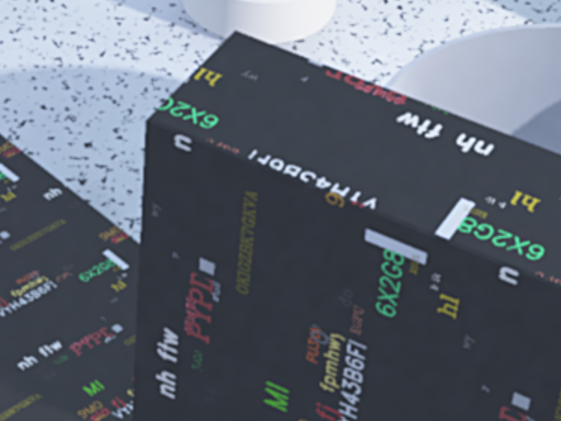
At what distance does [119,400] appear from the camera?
2.968 feet

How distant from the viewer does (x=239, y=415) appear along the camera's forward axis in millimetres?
644

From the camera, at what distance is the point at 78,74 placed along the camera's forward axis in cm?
111.4

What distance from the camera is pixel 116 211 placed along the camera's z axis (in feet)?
3.392

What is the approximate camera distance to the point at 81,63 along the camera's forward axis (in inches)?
44.15

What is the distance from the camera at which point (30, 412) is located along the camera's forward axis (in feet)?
2.937
